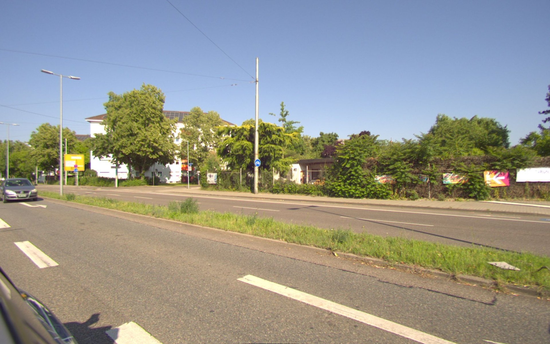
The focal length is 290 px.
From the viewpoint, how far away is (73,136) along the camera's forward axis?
65.4 meters

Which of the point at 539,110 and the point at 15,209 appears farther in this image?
the point at 539,110

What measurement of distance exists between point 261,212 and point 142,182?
3862 centimetres

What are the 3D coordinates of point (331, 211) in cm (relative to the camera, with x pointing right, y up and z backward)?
(243, -161, -1151)

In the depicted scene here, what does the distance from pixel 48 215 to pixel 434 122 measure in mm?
48534

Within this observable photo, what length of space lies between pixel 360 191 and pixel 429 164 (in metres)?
4.12

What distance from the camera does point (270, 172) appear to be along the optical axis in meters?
23.7

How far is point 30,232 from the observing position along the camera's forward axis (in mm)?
7765

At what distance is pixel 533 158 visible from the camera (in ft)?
48.6

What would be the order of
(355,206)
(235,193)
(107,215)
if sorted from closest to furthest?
(107,215), (355,206), (235,193)

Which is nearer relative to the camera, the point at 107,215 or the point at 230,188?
the point at 107,215

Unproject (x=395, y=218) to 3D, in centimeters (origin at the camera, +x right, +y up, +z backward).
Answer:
(423, -157, -971)

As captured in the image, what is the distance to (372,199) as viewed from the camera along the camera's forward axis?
55.0 feet

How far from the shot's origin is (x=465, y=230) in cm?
737

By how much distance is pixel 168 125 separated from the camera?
5492 centimetres

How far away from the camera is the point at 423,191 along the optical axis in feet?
55.5

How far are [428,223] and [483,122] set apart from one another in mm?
43602

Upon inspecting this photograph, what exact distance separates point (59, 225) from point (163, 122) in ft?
126

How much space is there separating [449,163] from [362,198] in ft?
16.9

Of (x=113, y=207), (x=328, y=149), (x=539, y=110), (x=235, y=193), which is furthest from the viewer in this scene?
(x=328, y=149)

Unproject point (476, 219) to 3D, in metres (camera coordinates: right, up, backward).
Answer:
(6.68, -1.53, -9.26)

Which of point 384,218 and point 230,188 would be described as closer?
point 384,218

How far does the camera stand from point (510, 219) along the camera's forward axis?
924 centimetres
